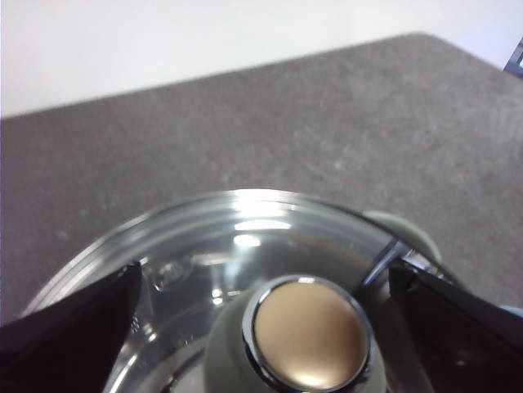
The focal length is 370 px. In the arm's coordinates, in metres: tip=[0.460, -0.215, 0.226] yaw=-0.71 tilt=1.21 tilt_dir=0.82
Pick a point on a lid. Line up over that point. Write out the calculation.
Lid: at (202, 249)
Going straight down, the gripper lands at: (263, 292)
Offset right in the picture ~ -0.035 m
Offset up in the picture ~ 0.081 m
Picture right, in the arm's axes = (cos(yaw), sin(yaw)) = (cos(-0.71), sin(-0.71)) = (0.758, -0.652)
Picture up, in the arm's axes = (-sin(yaw), cos(yaw)) = (0.652, 0.758)
Move = offset right * picture right + offset up * picture up = -0.035 * (0.758, -0.652) + 0.081 * (0.652, 0.758) = (0.026, 0.084) m
Goal = tip + move = (0.460, -0.215) + (0.026, 0.084) = (0.486, -0.131) m
Distance to move = sqrt(0.026**2 + 0.084**2) = 0.088 m
Lined up to begin with (within 0.02 m)? 0.088 >= 0.02, so no
